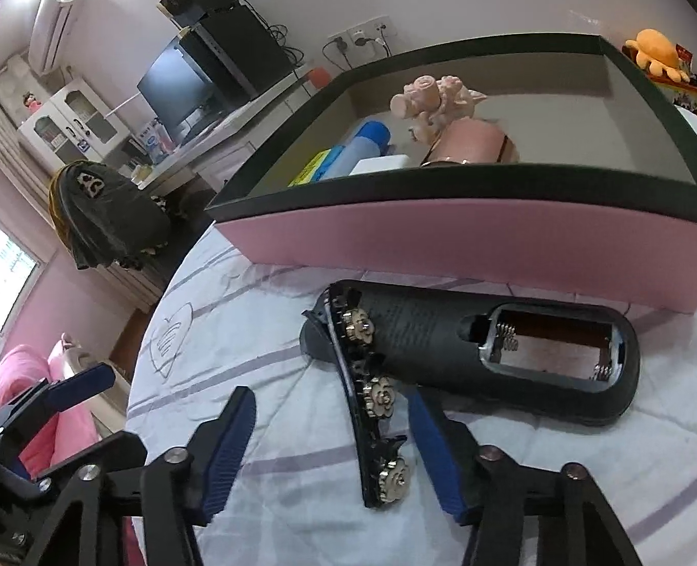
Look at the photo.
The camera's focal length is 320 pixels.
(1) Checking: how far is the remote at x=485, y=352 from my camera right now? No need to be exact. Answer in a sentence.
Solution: The remote at x=485, y=352 appears at a camera distance of 10cm.
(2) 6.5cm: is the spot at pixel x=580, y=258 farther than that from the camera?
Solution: yes
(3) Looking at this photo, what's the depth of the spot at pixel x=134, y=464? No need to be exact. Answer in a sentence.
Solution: The scene depth at the spot at pixel x=134, y=464 is 9cm.
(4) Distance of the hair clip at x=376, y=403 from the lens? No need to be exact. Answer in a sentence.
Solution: The scene depth at the hair clip at x=376, y=403 is 11cm.
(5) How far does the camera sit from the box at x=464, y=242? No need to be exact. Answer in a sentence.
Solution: Along the camera's viewing axis, the box at x=464, y=242 is 12cm out.
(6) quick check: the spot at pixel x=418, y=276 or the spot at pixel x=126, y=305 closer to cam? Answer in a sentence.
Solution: The spot at pixel x=418, y=276 and the spot at pixel x=126, y=305 differ in depth, and the closer of them is the spot at pixel x=418, y=276.
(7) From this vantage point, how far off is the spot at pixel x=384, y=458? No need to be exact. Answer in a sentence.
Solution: The spot at pixel x=384, y=458 has a depth from the camera of 10cm.
